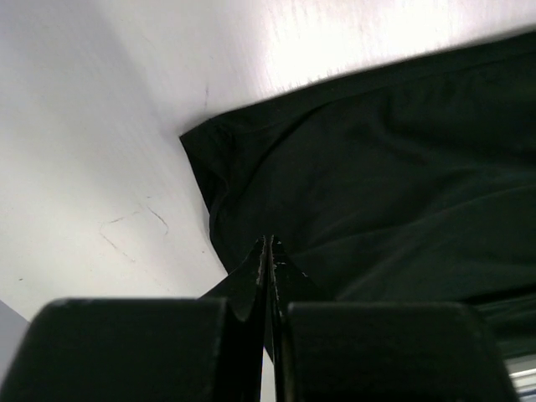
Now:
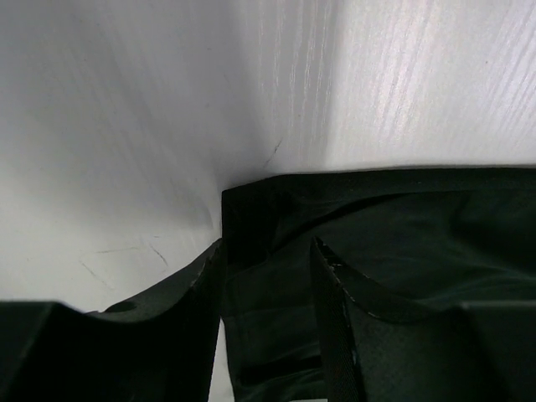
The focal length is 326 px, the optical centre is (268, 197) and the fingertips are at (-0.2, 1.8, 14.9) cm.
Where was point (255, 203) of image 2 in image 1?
[210, 143]
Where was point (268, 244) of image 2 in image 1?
[237, 185]
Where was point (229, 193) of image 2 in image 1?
[186, 139]
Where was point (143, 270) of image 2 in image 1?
[150, 234]
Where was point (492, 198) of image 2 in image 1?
[414, 91]
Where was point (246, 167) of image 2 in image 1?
[191, 111]
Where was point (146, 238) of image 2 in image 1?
[141, 200]
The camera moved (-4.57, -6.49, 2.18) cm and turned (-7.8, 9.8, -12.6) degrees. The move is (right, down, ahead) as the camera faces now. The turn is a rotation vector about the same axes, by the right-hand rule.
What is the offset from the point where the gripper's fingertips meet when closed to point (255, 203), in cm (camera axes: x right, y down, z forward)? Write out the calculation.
In image 1: (210, 143)
Lens distortion: small
Without the rotation = (210, 143) rotated by (7.8, -9.8, 12.6) degrees = (167, 74)
Parallax in y = 74 - 203 = -129 px
Pixels from centre = 74 - 197 = -123 px
Depth = (focal length * move down - pixels from centre * move ahead) / parallax = (326 * (-6.49) - (-123) * 2.18) / (-129) = (-2115.74 - (-268.14)) / (-129) = -1847.6 / (-129) = 14.3 cm
Right of the camera = (x - centre x) * depth / focal length = (255 - 268) * 14.3 / 326 = -0.6 cm
Down from the camera = (y - centre y) * depth / focal length = (203 - 197) * 14.3 / 326 = 0.3 cm
Offset = (right, down, depth) - fingertips = (-0.6, 0.3, 14.3) - (-0.2, 1.8, 14.9) = (-0.4, -1.5, -0.6) cm
If I closed now, would that point be between the fingertips? maybe
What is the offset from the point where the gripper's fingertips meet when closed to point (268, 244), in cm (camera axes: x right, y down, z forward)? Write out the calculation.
In image 1: (237, 185)
Lens distortion: small
Without the rotation = (237, 185) rotated by (7.8, -9.8, 12.6) degrees = (187, 126)
Parallax in y = 126 - 244 = -118 px
Pixels from centre = 126 - 197 = -71 px
Depth = (focal length * move down - pixels from centre * move ahead) / parallax = (326 * (-6.49) - (-71) * 2.18) / (-118) = (-2115.74 - (-154.78)) / (-118) = -1960.96 / (-118) = 16.6 cm
Right of the camera = (x - centre x) * depth / focal length = (268 - 268) * 16.6 / 326 = 0.0 cm
Down from the camera = (y - centre y) * depth / focal length = (244 - 197) * 16.6 / 326 = 2.4 cm
Offset = (right, down, depth) - fingertips = (0.0, 2.4, 16.6) - (-0.2, 1.8, 14.9) = (0.2, 0.6, 1.7) cm
If I closed now, would that point be between the fingertips? maybe
